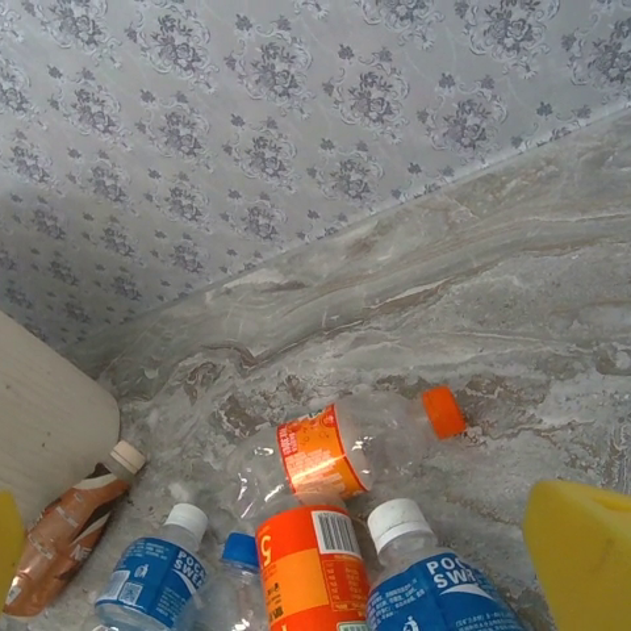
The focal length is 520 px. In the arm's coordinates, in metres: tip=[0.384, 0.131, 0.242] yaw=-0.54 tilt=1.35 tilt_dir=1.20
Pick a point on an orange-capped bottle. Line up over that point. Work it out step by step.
Orange-capped bottle: pixel (352, 447)
Spot straight below the gripper: below the image
Offset right in the image: about -0.063 m
Offset up in the image: about 0.132 m
Image right, in the arm's axes = (cos(yaw), sin(yaw)) = (cos(-0.54), sin(-0.54)) = (0.858, -0.514)
Image up, in the arm's axes = (-sin(yaw), cos(yaw)) = (0.514, 0.858)
Move = offset right * image right + offset up * image up = -0.063 * (0.858, -0.514) + 0.132 * (0.514, 0.858) = (0.014, 0.146) m
Goal = tip + move = (0.384, 0.131) + (0.014, 0.146) = (0.398, 0.277) m
Distance to move = sqrt(0.014^2 + 0.146^2) = 0.147 m
Lined up before the move (within 0.02 m)? 0.147 >= 0.02, so no
